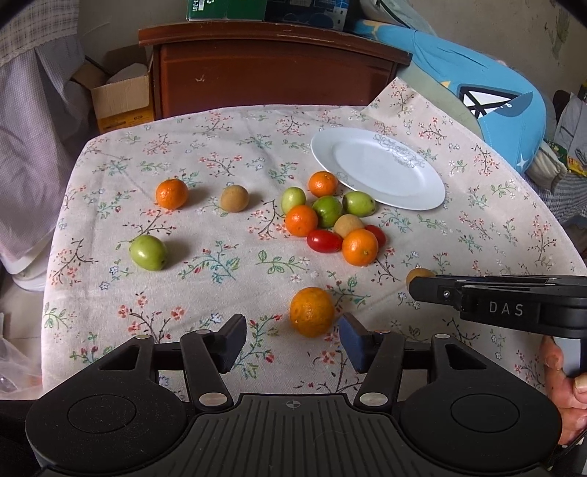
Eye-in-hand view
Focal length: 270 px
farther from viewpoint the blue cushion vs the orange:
the blue cushion
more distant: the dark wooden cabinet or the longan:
the dark wooden cabinet
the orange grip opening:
1.2 in
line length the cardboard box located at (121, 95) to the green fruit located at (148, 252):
17.0 in
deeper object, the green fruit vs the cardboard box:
the cardboard box
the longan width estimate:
1.2 in
